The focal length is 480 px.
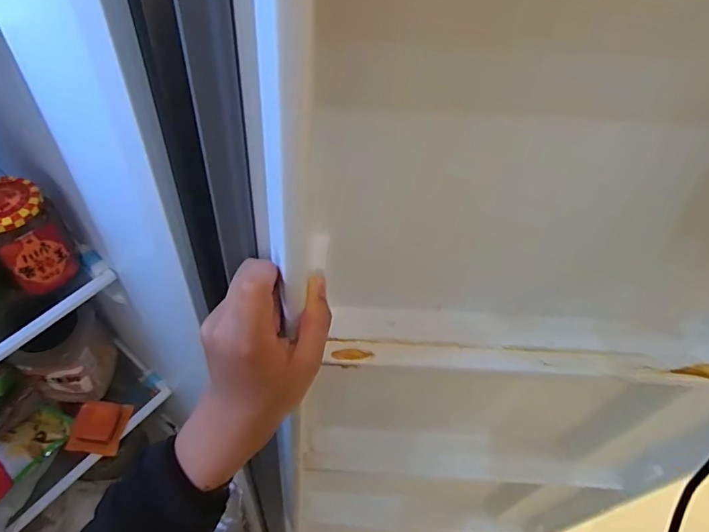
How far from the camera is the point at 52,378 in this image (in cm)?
62.8

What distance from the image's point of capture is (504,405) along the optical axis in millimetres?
584

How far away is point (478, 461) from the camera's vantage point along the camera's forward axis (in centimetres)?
62.3

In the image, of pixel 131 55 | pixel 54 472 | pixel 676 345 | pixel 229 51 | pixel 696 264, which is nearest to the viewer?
pixel 229 51

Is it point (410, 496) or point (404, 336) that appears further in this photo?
point (410, 496)

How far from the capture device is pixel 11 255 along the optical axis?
406mm

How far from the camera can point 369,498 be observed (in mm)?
840

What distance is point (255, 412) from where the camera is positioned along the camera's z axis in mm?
303

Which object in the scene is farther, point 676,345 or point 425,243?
point 676,345

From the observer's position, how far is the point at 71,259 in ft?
1.558

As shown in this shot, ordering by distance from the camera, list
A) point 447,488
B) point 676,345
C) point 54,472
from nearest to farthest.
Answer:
point 676,345
point 54,472
point 447,488

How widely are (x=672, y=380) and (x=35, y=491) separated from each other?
0.752m

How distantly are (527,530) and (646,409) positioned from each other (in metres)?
0.412

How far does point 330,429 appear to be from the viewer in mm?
557

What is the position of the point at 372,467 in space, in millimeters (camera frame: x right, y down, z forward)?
(20, 251, 597)

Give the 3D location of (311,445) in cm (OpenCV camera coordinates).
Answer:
(-5.2, 20.9, 55.1)

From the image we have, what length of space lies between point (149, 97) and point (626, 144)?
0.912 feet

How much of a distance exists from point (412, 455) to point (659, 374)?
1.010 feet

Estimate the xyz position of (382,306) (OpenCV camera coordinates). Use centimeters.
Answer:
(2.0, 3.1, 37.7)

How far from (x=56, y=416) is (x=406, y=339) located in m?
0.588

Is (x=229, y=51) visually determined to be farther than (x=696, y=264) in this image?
No

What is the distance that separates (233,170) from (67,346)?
54.4 cm

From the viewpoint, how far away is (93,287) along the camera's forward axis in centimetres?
49.5
